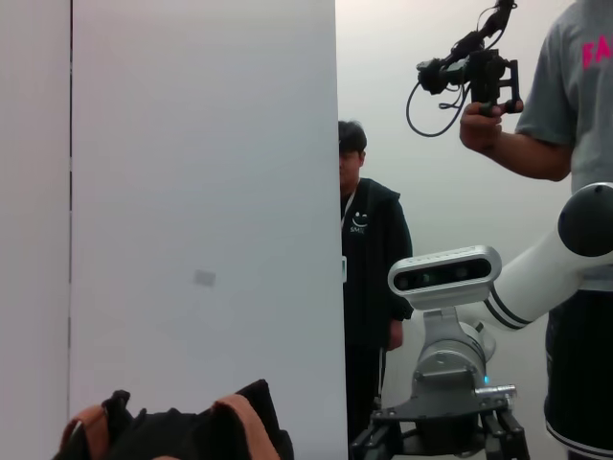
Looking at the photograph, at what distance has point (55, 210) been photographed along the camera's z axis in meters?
0.957

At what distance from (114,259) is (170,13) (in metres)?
0.430

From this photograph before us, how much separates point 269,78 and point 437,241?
1130 mm

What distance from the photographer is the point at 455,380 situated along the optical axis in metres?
0.370

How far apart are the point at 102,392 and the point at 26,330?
0.174 m

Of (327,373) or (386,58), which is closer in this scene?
(327,373)

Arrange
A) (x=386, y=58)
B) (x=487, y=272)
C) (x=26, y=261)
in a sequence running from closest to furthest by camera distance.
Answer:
(x=487, y=272) < (x=26, y=261) < (x=386, y=58)

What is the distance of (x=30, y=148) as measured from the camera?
89.5 cm

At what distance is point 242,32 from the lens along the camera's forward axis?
0.997m

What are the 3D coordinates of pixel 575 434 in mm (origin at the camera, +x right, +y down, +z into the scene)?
(477, 352, 1024)

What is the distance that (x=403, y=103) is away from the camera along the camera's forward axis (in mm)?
1951

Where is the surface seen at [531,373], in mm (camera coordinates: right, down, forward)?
(735, 449, 1877)

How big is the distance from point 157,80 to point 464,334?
2.438 feet

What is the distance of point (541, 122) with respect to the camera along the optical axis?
1.052 meters

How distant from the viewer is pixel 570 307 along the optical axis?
104.0cm

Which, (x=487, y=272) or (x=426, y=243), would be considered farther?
(x=426, y=243)

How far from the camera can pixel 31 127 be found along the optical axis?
899 millimetres

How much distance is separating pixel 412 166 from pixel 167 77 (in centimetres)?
113.2

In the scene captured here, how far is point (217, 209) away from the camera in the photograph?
97.8 cm

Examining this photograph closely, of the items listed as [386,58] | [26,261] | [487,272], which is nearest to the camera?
[487,272]

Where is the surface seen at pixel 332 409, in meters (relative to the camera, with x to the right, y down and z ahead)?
(0.052, 0.286, 0.944)

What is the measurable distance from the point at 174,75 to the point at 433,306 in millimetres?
703

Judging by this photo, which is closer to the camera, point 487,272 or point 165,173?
point 487,272
